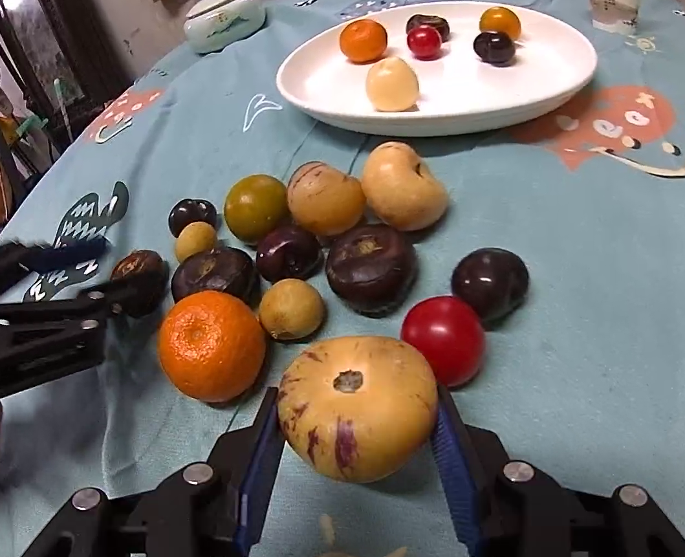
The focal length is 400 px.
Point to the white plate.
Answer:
(559, 88)

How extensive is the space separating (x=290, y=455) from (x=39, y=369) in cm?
10.9

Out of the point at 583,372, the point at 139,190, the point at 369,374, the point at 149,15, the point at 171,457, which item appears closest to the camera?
the point at 369,374

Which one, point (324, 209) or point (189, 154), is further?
point (189, 154)

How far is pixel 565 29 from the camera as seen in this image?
0.251 meters

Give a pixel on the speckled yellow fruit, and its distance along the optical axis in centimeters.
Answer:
(358,407), 9.5 centimeters

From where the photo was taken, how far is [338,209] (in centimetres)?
18.8

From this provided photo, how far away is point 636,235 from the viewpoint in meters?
0.152

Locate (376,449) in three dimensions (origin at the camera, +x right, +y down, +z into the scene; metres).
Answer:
(0.008, 0.042, 0.091)

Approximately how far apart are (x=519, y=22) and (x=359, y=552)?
39.0 centimetres

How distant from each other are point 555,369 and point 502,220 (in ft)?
0.259

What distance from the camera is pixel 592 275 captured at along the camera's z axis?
15.0cm

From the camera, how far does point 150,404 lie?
0.174m

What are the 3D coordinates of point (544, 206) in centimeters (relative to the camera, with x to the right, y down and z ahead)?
(9.9, -3.7, 17.7)

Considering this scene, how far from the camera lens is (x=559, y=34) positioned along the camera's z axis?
0.258 meters

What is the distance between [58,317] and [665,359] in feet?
0.845

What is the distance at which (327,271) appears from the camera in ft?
0.579

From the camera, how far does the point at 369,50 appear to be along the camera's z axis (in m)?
0.314

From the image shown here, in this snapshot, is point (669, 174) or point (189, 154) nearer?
point (669, 174)
